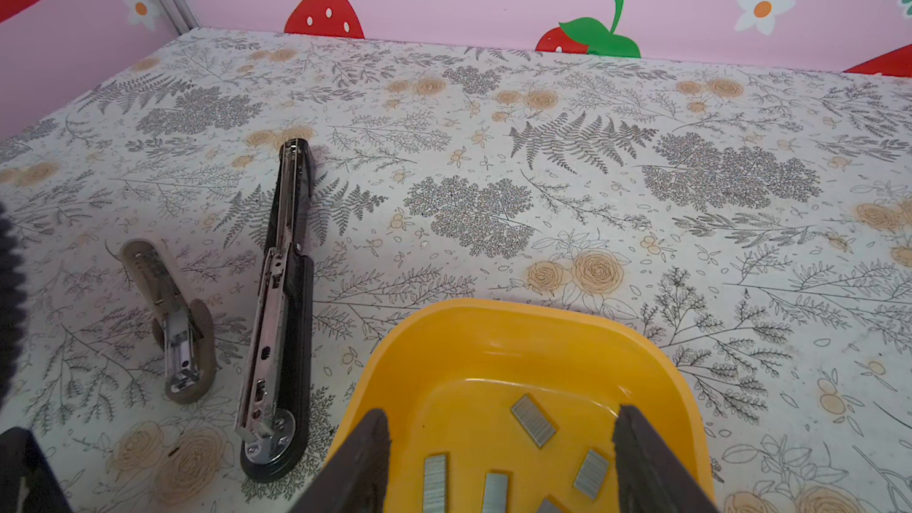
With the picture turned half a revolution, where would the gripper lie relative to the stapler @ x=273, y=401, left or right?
left
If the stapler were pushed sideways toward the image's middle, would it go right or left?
right
